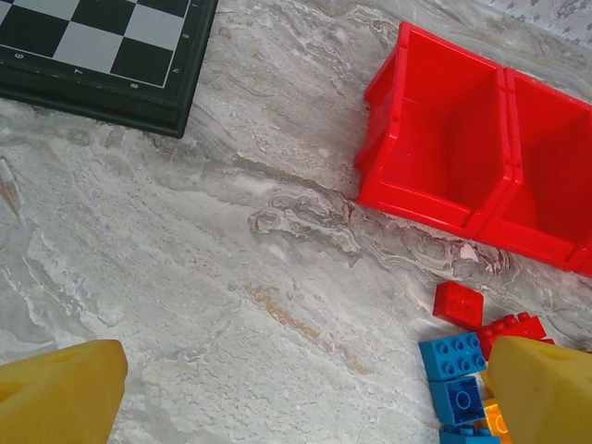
1. Does the blue brick at [457, 398] measure wider than 0.07 m across?
No
2. Planning a pinch grasp on the red lego at [459, 304]: how wide is it (meters)?
0.044
3. Measure the width of the blue lego at [455, 356] from the image. [meters]
0.031
4. In the real world, how long is the blue lego at [455, 356] (meters)?
0.051
